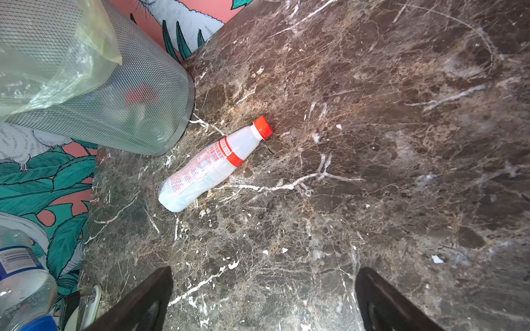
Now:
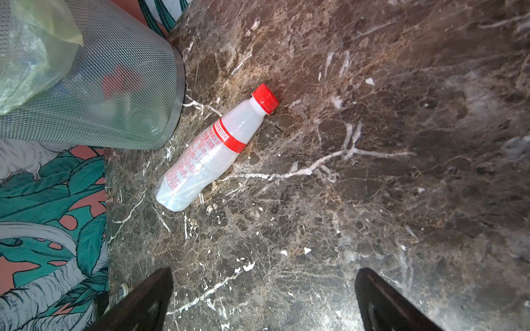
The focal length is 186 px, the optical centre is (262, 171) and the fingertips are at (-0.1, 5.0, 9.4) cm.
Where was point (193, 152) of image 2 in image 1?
[199, 162]
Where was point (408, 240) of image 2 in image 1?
[358, 242]
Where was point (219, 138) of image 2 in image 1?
[223, 153]
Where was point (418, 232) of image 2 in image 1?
[364, 236]
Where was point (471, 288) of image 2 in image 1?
[395, 277]
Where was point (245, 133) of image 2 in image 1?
[244, 152]
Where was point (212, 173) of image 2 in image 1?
[213, 181]
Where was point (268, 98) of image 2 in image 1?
[265, 127]
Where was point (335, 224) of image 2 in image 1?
[307, 229]
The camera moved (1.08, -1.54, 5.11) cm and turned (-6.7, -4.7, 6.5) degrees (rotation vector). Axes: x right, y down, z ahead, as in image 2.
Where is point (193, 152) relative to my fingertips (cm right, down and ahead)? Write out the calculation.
Match in image 1: (199, 162)
Lens distortion: small
Without the rotation = (199, 162) rotated by (6.7, 4.7, -6.5) degrees = (213, 147)
Shift in x = 213 - 193 = 20 px
Pixels from centre = 213 - 262 = -49 px
Depth = (focal length * move right - pixels from centre * move ahead) / shift = (186 * 1.08 - (-49) * 5.11) / 20 = (200.88 - (-250.39)) / 20 = 451.27 / 20 = 22.6 cm
Right of the camera ~ -8.5 cm
Down from the camera ~ -2.2 cm
Offset = (right, down, depth) - fingertips = (-8.5, -2.2, 22.6) - (-0.1, 5.0, 9.4) = (-8.4, -7.2, 13.2) cm
Between the fingers? no
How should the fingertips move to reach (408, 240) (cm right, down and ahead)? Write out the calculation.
Match in image 1: (358, 242)
Lens distortion: small
Without the rotation = (358, 242) rotated by (6.7, 4.7, -6.5) degrees = (381, 209)
Shift in y = 209 - 240 = -31 px
Pixels from centre = 209 - 171 = 38 px
Depth = (focal length * move down - pixels from centre * move ahead) / shift = (186 * (-1.54) - 38 * 5.11) / (-31) = (-286.44 - 194.18) / (-31) = -480.62 / (-31) = 15.5 cm
Right of the camera ~ 12.2 cm
Down from the camera ~ 5.4 cm
Offset = (right, down, depth) - fingertips = (12.2, 5.4, 15.5) - (-0.1, 5.0, 9.4) = (12.3, 0.4, 6.1) cm
Between the fingers? no
